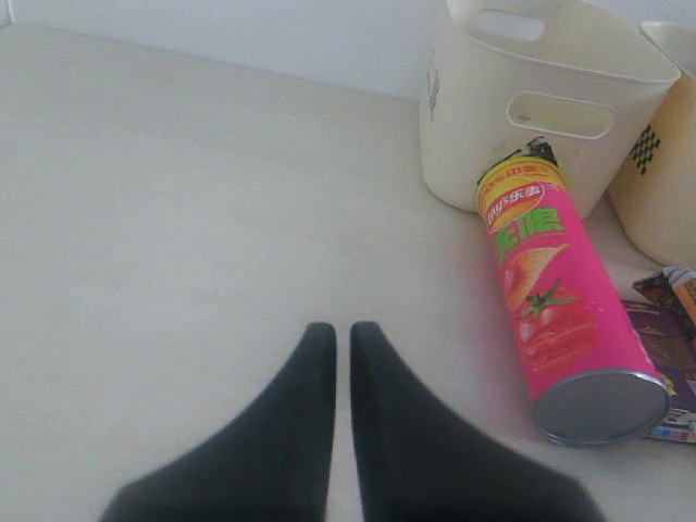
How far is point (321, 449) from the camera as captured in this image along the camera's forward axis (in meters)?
0.064

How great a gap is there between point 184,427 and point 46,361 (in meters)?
0.087

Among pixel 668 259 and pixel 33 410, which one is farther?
pixel 668 259

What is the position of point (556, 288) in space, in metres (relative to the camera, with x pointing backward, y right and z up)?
(-0.308, 0.120, -0.030)

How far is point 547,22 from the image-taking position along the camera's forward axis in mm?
587

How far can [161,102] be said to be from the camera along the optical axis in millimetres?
548

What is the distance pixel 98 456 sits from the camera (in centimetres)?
25.9

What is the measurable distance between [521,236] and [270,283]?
0.171 metres

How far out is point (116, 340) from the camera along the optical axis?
31.2 cm

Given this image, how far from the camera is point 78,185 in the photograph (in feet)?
1.376

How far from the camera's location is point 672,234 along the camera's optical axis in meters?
0.448

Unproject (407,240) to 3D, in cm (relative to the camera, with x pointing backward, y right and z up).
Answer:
(-43.1, 4.9, -0.3)

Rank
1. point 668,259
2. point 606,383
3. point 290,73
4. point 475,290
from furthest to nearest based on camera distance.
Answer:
point 290,73 > point 668,259 > point 475,290 > point 606,383

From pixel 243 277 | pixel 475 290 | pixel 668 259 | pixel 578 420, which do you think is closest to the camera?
pixel 578 420

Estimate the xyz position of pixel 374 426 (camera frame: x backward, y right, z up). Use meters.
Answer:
(-0.072, 0.004, -0.026)

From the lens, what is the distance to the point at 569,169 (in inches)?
16.91

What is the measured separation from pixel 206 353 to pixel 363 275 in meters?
0.128

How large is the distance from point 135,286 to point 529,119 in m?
0.376

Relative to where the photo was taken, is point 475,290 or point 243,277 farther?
point 475,290

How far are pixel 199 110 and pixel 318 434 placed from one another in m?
0.522

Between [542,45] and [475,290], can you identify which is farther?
[542,45]

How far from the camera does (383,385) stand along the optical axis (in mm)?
84

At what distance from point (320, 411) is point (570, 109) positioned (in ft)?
1.583
